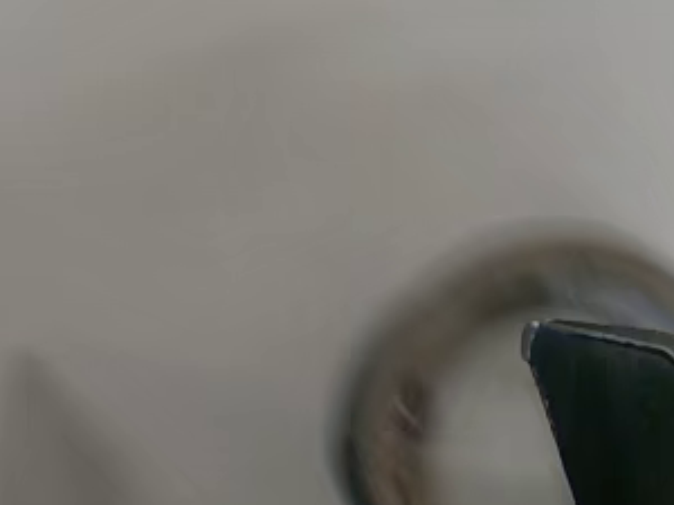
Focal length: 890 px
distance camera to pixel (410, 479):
11.1cm
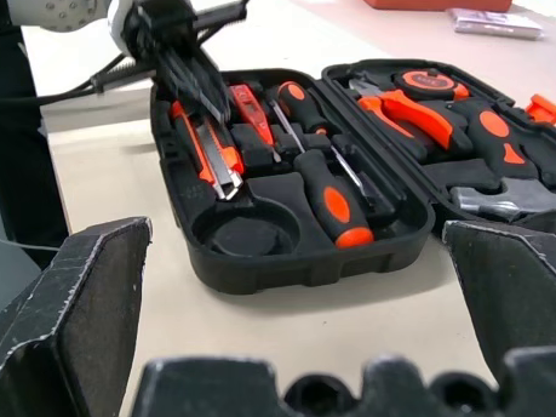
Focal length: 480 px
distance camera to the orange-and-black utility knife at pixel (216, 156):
30.9cm
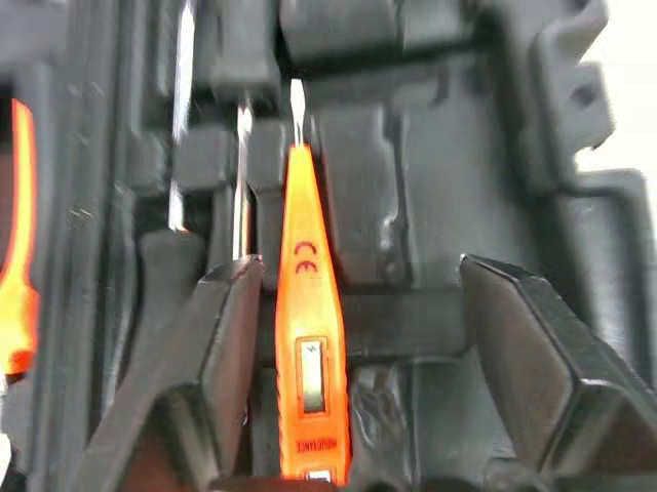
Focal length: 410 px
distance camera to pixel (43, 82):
13.8cm
